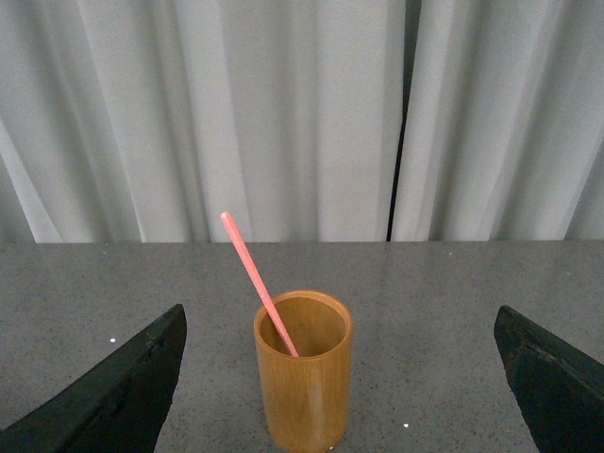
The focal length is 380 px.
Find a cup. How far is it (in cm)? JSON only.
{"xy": [305, 387], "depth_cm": 29.1}
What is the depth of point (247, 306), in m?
0.527
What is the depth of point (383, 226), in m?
0.671
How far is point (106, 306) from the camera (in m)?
0.530
